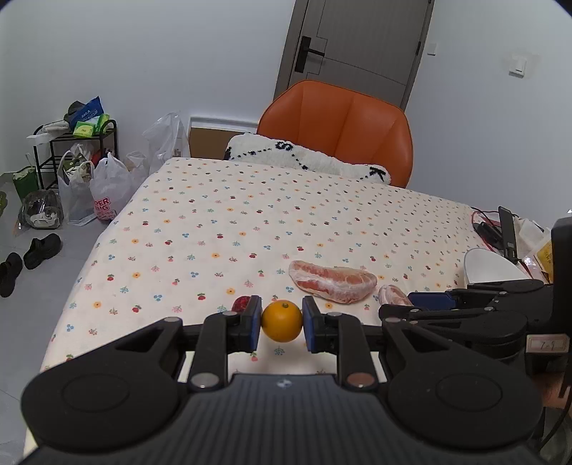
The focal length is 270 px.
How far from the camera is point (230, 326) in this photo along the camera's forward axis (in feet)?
0.345

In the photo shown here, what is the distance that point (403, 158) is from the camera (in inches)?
26.69

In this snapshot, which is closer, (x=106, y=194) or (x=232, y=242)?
(x=232, y=242)

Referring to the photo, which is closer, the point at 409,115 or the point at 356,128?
the point at 356,128

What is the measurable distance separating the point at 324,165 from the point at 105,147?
140.1cm

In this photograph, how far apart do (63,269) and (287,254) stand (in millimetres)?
1295

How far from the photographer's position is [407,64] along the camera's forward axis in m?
1.346

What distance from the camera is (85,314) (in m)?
0.165

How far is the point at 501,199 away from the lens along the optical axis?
848mm

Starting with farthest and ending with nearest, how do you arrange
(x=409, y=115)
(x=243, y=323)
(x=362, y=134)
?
1. (x=409, y=115)
2. (x=362, y=134)
3. (x=243, y=323)

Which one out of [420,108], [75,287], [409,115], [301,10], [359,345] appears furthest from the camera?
[409,115]

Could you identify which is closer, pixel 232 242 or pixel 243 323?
pixel 243 323

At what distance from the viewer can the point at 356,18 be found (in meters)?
1.147

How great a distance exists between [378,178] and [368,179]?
1.19 inches

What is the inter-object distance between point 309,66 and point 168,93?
86.0 centimetres

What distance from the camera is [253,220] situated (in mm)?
317

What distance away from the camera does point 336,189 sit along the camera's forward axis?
43.9 centimetres

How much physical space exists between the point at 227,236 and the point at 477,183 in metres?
1.224

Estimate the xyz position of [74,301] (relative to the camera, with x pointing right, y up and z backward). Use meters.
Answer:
(-0.178, -0.053, -0.170)

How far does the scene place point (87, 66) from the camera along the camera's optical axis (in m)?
1.066

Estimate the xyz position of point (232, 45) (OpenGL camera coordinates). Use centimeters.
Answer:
(-29.8, 111.5, -121.2)

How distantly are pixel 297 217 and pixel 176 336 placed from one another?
0.884 feet

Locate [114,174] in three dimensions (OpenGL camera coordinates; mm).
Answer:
(-844, 322, -1108)
